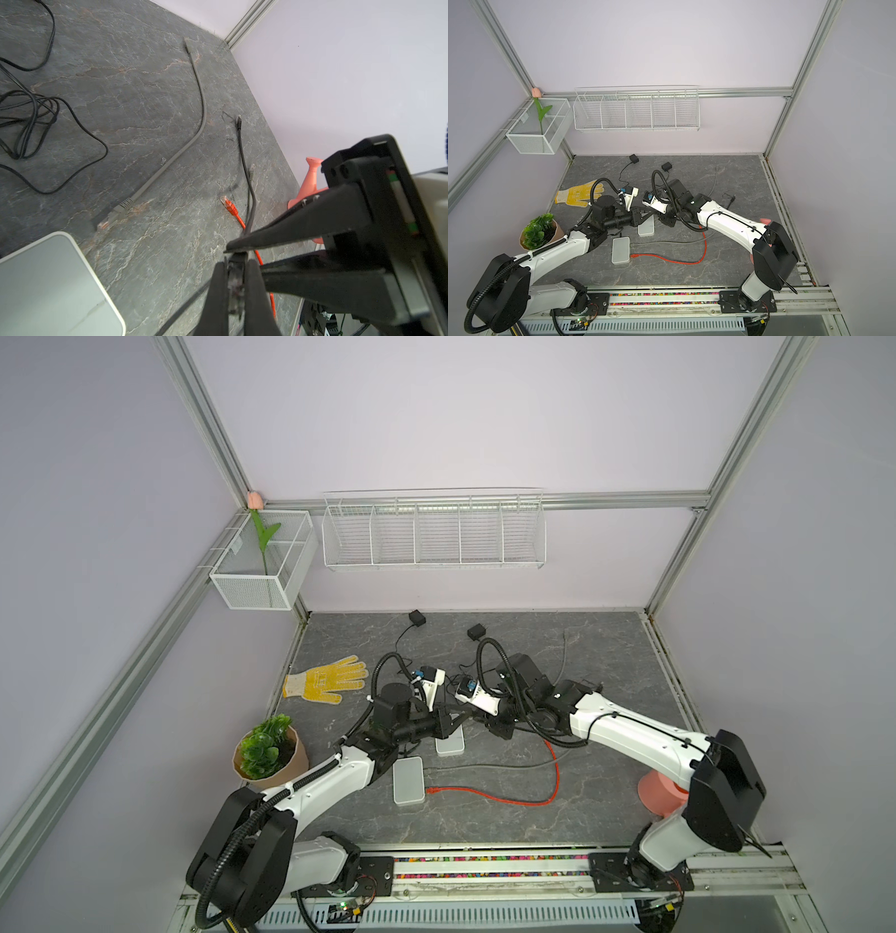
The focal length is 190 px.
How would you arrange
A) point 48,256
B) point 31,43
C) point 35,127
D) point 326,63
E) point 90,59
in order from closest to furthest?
point 48,256
point 35,127
point 31,43
point 90,59
point 326,63

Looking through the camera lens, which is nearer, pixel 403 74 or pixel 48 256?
pixel 48 256

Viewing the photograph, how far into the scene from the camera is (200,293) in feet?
0.823

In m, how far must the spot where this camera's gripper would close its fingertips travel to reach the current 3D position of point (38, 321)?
0.150

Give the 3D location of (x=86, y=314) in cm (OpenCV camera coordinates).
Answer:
(-11.0, 10.9, 15.7)

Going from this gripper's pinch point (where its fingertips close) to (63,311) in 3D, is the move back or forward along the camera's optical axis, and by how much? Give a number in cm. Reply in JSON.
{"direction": "forward", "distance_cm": 5.5}

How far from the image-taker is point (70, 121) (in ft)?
0.735

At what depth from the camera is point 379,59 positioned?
20.56 inches

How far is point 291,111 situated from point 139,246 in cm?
64.3

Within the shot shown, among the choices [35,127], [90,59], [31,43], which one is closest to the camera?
[35,127]

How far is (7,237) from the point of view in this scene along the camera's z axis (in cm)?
16.1

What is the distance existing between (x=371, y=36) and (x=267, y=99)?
341 mm

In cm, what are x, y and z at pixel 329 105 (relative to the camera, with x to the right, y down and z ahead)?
(35.4, -19.7, 61.5)

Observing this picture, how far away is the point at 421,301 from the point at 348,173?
5.9 centimetres

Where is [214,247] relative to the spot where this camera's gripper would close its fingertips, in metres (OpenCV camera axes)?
(-0.017, 0.066, 0.201)

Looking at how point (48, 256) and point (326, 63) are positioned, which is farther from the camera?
point (326, 63)

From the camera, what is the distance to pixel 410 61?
19.29 inches

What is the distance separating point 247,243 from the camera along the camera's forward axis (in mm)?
109

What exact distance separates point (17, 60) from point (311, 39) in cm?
70.3

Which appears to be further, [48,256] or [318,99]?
[318,99]

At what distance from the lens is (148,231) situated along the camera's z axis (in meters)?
0.237

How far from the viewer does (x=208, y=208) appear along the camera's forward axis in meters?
0.318

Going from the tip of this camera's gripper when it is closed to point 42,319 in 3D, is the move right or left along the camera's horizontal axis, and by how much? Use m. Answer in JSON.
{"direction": "left", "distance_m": 0.132}

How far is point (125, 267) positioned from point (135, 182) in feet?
0.305

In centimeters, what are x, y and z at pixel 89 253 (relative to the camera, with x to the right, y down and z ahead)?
(-13.1, 7.8, 19.1)

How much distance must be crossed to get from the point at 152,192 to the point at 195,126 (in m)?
0.166

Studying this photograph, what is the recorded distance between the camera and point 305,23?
60.1cm
